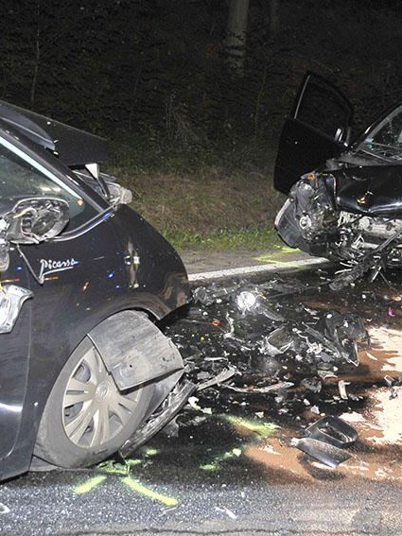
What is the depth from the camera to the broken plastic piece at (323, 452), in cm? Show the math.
Opposite edges: (295, 440), (345, 461)
Real size across the view ≈ 29.0 cm
Apparent size = sqrt((345 - 295)^2 + (461 - 440)^2) = 54 px
Focal length ≈ 690 px
Distance = focal length * real size / apparent size = 690 * 29.0 / 54 = 370.6 cm
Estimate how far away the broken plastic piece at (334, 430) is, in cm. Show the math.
Opposite edges: (310, 425), (357, 440)
Real size across the view ≈ 27.9 cm
Apparent size = sqrt((357 - 310)^2 + (440 - 425)^2) = 49 px
Distance = focal length * real size / apparent size = 690 * 27.9 / 49 = 392.9 cm
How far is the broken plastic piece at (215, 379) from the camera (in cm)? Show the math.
Opposite edges: (197, 390), (235, 369)
Real size across the view ≈ 27.2 cm
Apparent size = sqrt((235 - 197)^2 + (390 - 369)^2) = 43 px
Distance = focal length * real size / apparent size = 690 * 27.2 / 43 = 436.5 cm
